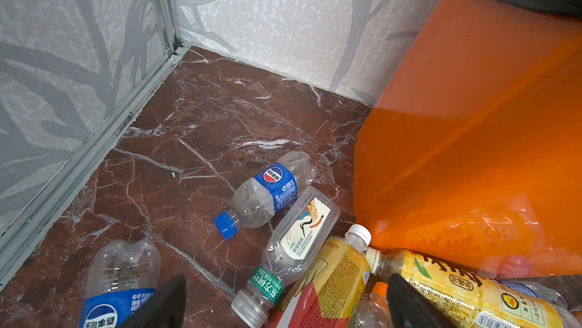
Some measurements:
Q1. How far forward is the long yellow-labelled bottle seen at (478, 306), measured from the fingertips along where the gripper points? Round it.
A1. 8 cm

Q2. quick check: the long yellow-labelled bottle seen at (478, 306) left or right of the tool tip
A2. Right

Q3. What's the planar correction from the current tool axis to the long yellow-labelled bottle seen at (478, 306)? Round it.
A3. Right: 22 cm, down: 15 cm

